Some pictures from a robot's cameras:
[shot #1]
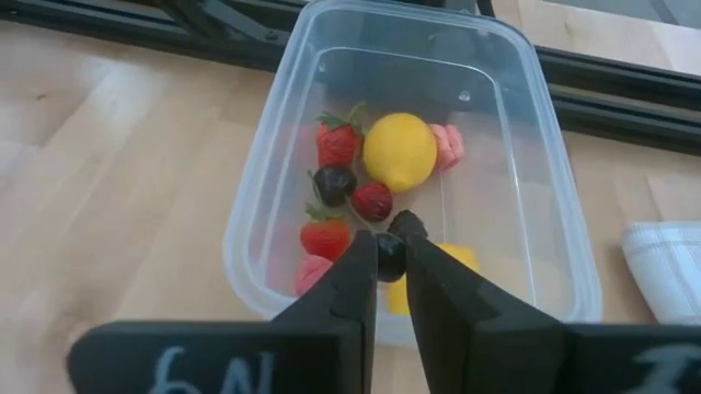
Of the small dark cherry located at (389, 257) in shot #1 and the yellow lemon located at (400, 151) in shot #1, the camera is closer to the small dark cherry.
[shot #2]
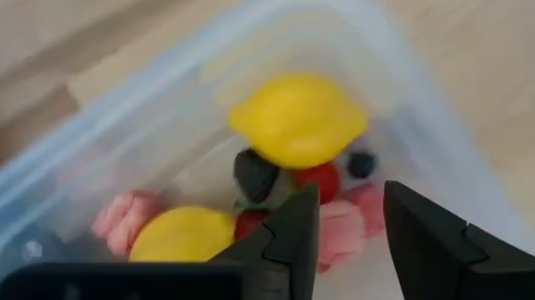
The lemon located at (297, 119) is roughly 4.7 cm across.
